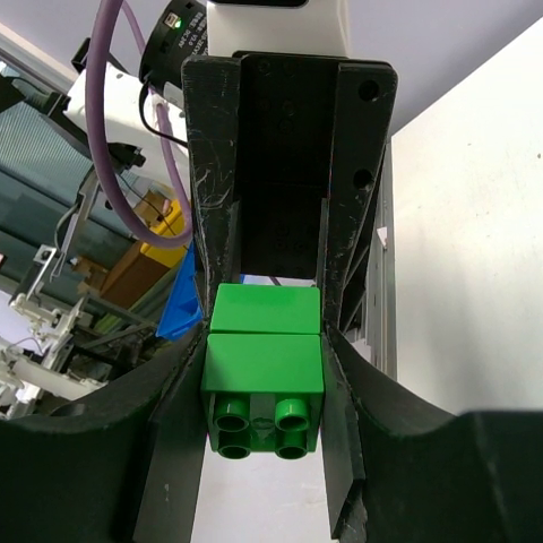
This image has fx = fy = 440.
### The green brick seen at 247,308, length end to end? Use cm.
About 3.1 cm, I think.

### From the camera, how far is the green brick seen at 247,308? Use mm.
133 mm or so.

